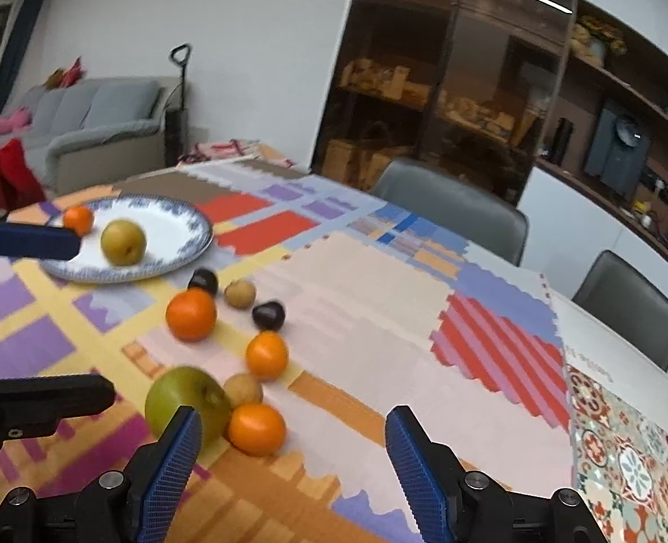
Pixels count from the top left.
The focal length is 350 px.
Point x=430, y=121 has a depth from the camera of 1.20 m.
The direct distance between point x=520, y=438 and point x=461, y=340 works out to 0.13 m.
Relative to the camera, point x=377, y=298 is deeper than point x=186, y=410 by 0.28 m.
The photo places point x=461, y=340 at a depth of 0.36 m.
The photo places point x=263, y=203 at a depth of 0.55 m.
